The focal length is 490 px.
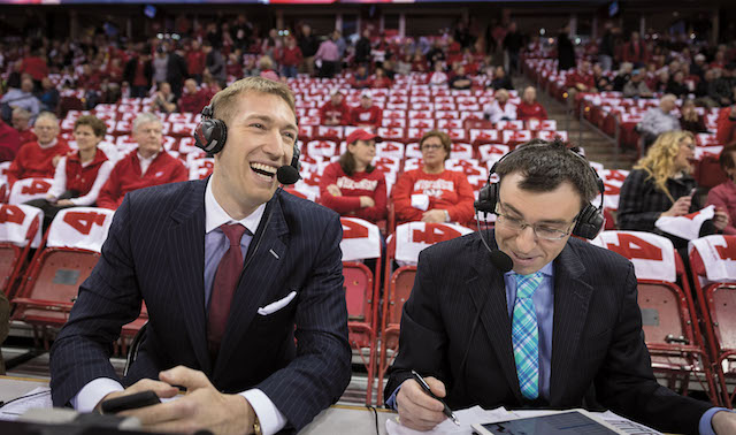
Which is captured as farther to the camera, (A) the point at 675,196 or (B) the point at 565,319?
(A) the point at 675,196

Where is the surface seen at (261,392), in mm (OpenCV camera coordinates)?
(-254, 419, 1181)

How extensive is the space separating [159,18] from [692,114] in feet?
66.5

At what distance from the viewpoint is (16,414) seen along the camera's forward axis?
3.57 ft

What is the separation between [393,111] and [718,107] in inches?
253

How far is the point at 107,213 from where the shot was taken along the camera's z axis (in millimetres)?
3229

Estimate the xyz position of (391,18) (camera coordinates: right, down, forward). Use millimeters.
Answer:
(986, -8295, 20656)

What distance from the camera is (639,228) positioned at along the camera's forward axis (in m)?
3.88

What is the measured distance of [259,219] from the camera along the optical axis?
1503 millimetres

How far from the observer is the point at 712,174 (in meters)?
6.21

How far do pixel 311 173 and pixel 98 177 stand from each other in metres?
2.31

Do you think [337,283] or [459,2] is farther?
[459,2]

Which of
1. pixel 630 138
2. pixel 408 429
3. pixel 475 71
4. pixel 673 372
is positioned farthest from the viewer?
pixel 475 71

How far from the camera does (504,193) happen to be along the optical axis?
137 cm

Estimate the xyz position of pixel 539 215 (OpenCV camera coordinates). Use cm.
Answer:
(46, 0, 131)

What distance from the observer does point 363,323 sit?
271cm

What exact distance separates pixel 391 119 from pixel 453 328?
7.99 metres

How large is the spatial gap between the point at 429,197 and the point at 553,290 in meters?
2.74

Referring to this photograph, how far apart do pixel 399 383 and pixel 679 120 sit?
8662 millimetres

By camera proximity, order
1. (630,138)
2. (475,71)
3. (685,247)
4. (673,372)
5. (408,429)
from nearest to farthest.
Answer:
(408,429) < (673,372) < (685,247) < (630,138) < (475,71)

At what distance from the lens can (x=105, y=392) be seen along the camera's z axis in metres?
1.18

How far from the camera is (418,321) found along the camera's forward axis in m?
1.53
